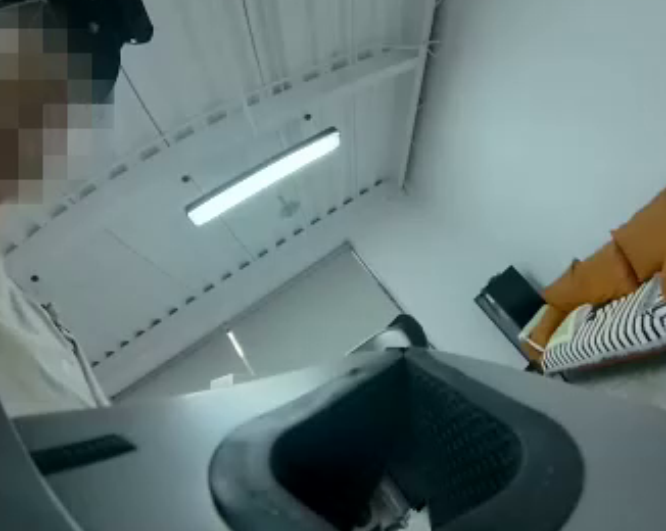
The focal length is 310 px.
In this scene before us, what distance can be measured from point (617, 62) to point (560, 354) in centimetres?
188.6

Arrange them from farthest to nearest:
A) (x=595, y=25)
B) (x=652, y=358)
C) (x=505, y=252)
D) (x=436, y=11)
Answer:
(x=505, y=252) > (x=436, y=11) > (x=652, y=358) > (x=595, y=25)

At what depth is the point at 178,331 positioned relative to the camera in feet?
11.41

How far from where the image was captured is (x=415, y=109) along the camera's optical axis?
2.61 metres

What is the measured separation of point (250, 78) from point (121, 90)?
2.538 ft

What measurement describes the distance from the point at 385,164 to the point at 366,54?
1.66 m

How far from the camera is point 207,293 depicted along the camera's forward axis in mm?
3595

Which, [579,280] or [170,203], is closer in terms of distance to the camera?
[579,280]

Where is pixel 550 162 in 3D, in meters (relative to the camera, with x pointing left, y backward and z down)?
(-1.547, -1.769, -0.698)

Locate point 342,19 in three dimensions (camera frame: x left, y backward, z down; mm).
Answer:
(11, -1686, -1638)

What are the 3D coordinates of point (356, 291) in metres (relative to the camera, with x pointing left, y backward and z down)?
(-0.265, -3.630, 0.300)

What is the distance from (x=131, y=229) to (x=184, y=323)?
1539 millimetres

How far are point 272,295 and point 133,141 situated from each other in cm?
235.5

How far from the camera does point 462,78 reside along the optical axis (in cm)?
201.1

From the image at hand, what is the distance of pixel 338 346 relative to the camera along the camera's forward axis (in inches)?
134.35

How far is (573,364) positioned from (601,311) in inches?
16.20

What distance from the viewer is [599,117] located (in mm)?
1243

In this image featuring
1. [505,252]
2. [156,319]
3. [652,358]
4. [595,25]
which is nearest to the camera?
[595,25]

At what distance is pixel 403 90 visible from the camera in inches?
98.54

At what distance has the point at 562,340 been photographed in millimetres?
1820

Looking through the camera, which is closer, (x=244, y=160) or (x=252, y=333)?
(x=244, y=160)

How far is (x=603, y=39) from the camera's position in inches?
36.86

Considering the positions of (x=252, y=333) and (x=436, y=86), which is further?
(x=252, y=333)
